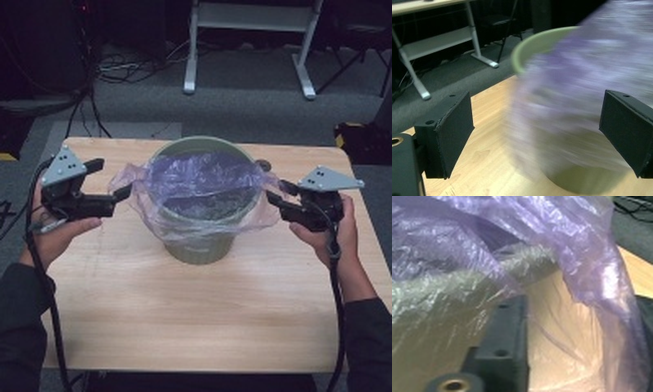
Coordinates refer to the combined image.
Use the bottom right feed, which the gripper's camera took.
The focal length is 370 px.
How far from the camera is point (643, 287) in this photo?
1.388 feet

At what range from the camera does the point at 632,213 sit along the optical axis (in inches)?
72.13

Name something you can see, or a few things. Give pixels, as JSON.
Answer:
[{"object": "bag", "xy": [593, 279]}]

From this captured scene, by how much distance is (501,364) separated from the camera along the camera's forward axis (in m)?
0.072

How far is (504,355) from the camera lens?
2.87 inches

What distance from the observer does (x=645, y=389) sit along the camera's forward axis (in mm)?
85

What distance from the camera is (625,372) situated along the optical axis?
0.088 m
